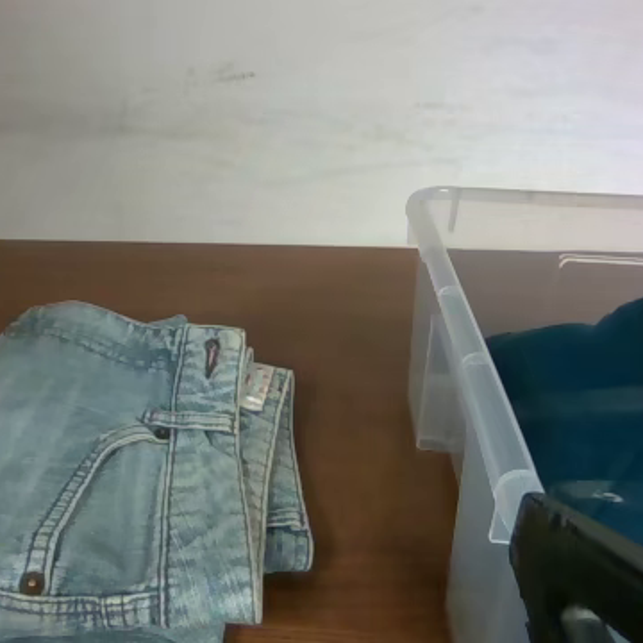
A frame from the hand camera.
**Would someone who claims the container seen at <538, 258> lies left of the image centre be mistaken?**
yes

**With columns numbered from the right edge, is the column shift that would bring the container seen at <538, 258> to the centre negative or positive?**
positive

